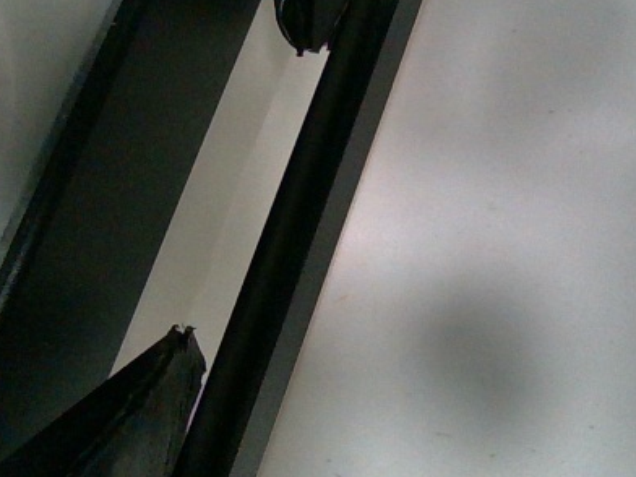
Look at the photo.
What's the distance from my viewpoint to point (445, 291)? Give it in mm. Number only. 239
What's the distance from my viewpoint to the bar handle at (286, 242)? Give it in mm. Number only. 106
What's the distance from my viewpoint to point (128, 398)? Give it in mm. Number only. 86
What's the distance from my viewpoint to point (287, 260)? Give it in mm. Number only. 106
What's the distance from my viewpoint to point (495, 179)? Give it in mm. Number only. 242
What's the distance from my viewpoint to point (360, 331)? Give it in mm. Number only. 245
